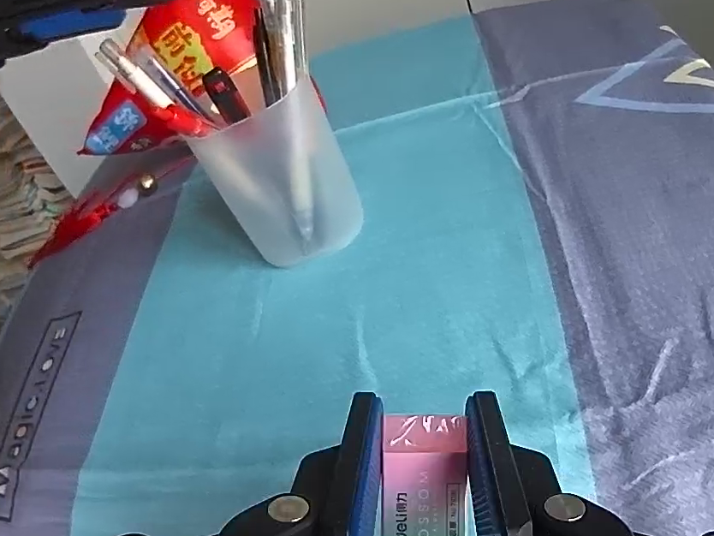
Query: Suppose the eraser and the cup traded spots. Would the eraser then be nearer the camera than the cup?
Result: no
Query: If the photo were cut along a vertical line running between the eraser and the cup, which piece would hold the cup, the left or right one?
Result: left
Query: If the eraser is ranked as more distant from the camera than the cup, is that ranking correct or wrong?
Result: wrong
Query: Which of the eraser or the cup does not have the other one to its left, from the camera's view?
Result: the cup
